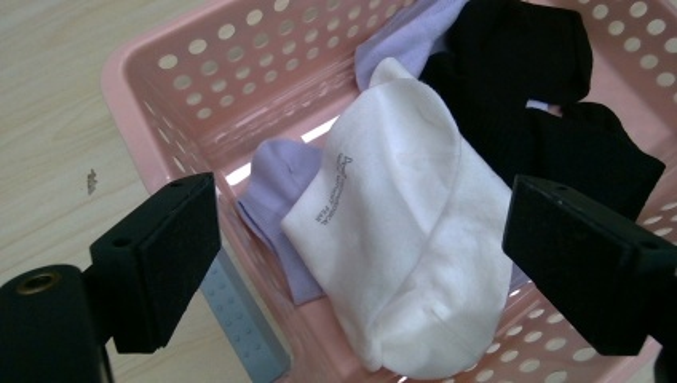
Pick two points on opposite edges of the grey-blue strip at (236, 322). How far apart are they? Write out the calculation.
True size ≈ 1.3 cm
Endpoints: (223, 330), (259, 309)
Size in pixels = √((259 - 223)² + (330 - 309)²) = 42 px
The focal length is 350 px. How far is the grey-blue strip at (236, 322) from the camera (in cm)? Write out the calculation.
Depth = focal length · true size / size in pixels = 350 · 1.3 / 42 = 10.8 cm
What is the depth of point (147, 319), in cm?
6.7
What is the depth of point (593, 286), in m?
0.071
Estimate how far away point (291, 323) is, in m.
0.160
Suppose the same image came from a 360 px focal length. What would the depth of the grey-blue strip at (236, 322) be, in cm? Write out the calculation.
Depth = focal length · true size / size in pixels = 360 · 1.3 / 42 = 11.1 cm
